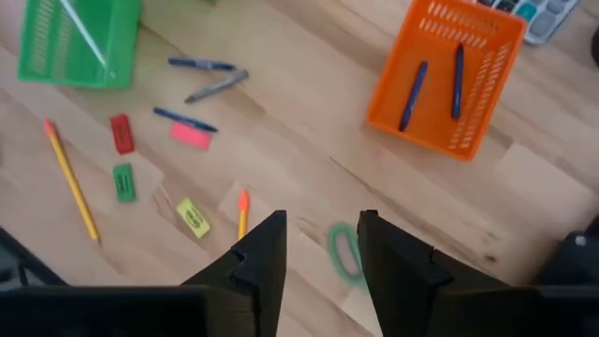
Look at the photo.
Numbering the items starting from the image's left edge, which gets number 1, the green-handled scissors or the calculator?
a. the calculator b. the green-handled scissors
b
Viewing this image upside down (turned, not mirrored), which side of the green-handled scissors is the calculator on, left or right?
a. right b. left
b
Splitting the image down the middle, would the left piece hold less or more of the orange bin near x=445, y=22 than the right piece?
a. more b. less
b
To drag a selection box from the center of the green-handled scissors to the center of the calculator in top-origin pixel coordinates, would the y displacement be positive or negative?
a. positive b. negative
b
